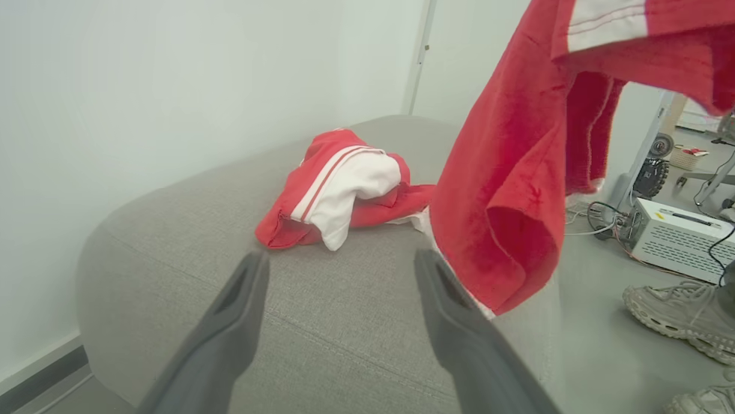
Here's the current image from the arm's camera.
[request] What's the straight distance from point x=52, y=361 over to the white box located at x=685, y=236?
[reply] 1597 millimeters
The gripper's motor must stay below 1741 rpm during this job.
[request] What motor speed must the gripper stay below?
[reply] The gripper's motor must stay below 1741 rpm.
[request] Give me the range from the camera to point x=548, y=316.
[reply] 369 millimeters
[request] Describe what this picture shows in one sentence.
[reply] Red and white clothing lies crumpled on a grey cushioned seat and hangs at the right, with two dark gripper fingers in front and a white vented box on the floor behind.
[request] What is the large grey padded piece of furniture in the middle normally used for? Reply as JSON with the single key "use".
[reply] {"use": "sitting on"}
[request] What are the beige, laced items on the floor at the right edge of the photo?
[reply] A pair of shoes
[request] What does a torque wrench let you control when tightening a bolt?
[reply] It lets you control how much turning force is applied to the bolt.
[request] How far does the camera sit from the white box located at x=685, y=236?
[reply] 1112 millimeters
